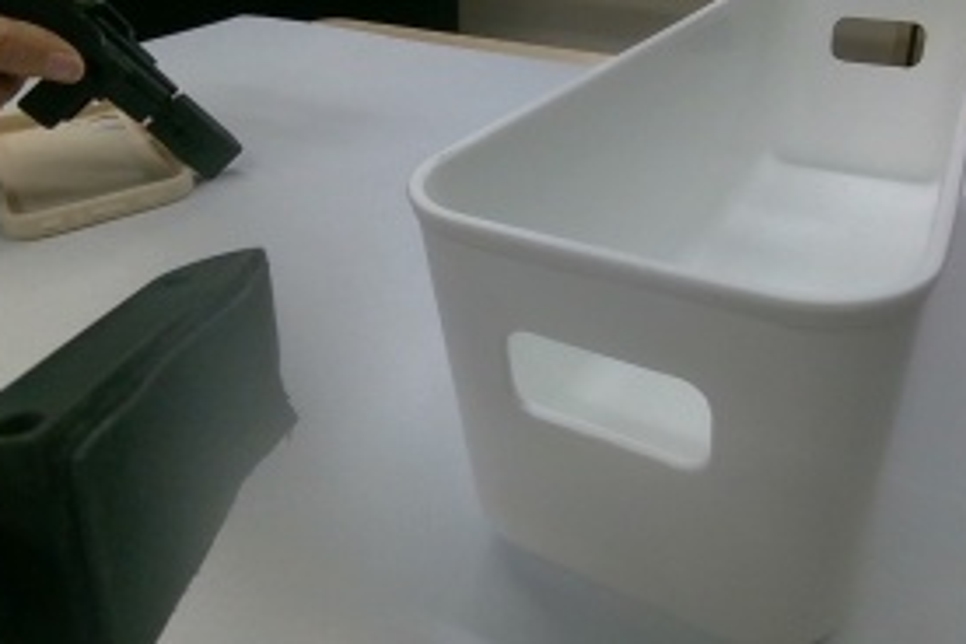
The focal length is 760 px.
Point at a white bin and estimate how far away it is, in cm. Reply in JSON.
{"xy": [687, 225], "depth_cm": 30.1}
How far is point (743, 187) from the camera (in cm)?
35.3
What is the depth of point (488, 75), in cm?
53.3
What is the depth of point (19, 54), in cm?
31.9
